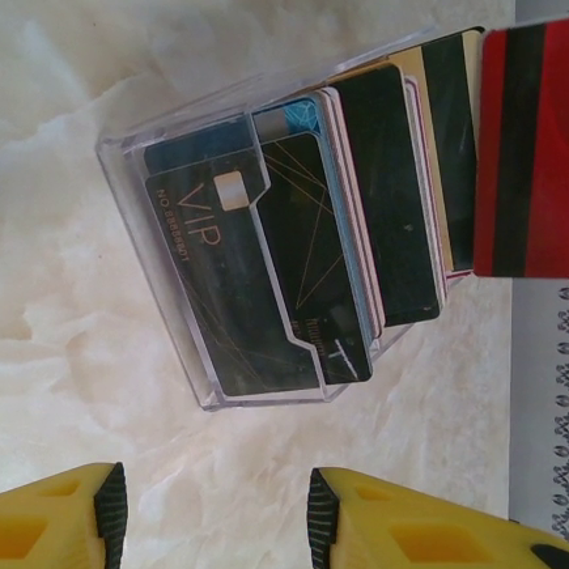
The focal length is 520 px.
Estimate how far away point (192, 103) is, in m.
0.184
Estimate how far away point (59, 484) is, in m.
0.081
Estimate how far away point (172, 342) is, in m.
0.185
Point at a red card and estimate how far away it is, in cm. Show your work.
Location: (556, 141)
Opposite edges: (557, 21), (557, 277)
Size in pixels = 277 - 21 = 256 px
Real size: about 8.4 cm
Depth = focal length * real size / size in pixels = 520 * 8.4 / 256 = 17.1 cm
